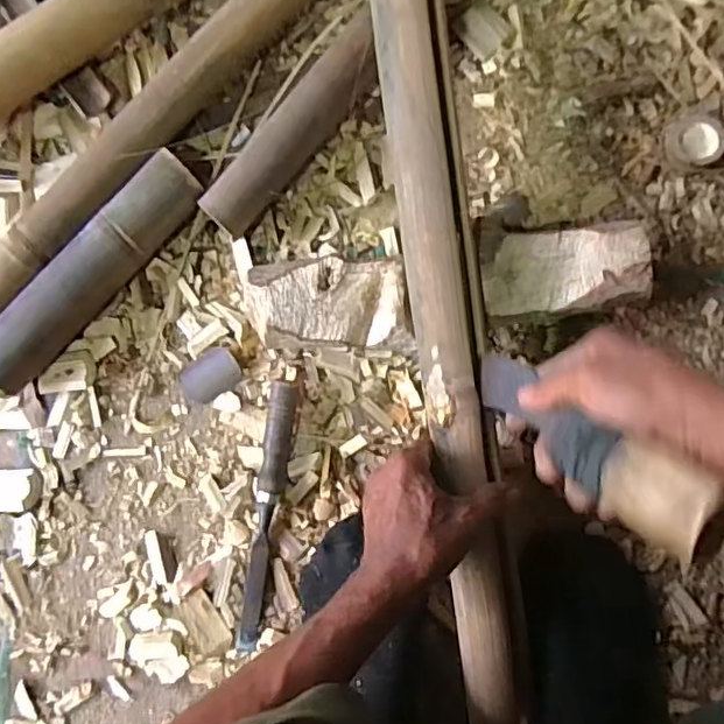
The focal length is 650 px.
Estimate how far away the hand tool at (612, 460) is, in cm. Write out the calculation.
Edges: (480, 384), (711, 524)
Real size across the view ≈ 16.8 cm
Size in the image = √((711 - 480)² + (524 - 384)²) = 270 px
Depth = focal length × real size / size in the image = 650 × 16.8 / 270 = 40.4 cm
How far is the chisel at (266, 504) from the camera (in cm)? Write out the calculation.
Edges: (288, 380), (246, 652)
Real size across the view ≈ 24.6 cm
Size in the image = √((288 - 246)² + (652 - 380)²) = 275 px
Depth = focal length × real size / size in the image = 650 × 24.6 / 275 = 58.1 cm
